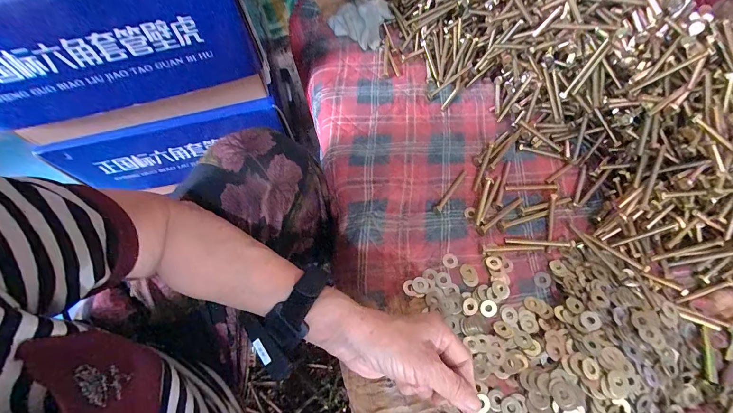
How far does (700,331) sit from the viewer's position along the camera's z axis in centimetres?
37.8

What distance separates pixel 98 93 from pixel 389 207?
0.455m

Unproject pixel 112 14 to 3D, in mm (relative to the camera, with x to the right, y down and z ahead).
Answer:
(-309, -233, 394)

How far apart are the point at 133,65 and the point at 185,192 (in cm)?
25.5

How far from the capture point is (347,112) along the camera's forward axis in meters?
0.516

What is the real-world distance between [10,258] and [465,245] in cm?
41.1

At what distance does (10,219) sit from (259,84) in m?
0.424

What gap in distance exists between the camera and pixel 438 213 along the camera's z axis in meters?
0.443

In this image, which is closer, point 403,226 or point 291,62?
point 403,226

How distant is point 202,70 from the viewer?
50.5 centimetres

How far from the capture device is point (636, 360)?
1.073 ft

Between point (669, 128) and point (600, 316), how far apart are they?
257mm

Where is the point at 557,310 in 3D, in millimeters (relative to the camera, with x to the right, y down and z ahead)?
(220, 120, 373)

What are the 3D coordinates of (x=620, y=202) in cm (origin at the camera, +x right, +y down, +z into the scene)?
(32.9, -0.5, 42.0)

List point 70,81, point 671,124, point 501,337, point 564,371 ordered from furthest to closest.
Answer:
point 70,81 → point 671,124 → point 501,337 → point 564,371

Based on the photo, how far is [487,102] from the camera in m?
0.542

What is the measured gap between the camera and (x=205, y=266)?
0.283 m

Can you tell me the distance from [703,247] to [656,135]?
0.151 metres

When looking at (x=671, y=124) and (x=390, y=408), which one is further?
(x=671, y=124)

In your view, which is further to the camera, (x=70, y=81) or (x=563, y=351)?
(x=70, y=81)

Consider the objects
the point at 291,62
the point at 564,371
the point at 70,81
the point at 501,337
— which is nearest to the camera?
the point at 564,371

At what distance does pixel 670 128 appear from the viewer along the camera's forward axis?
408mm

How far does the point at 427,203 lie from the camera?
0.453 meters
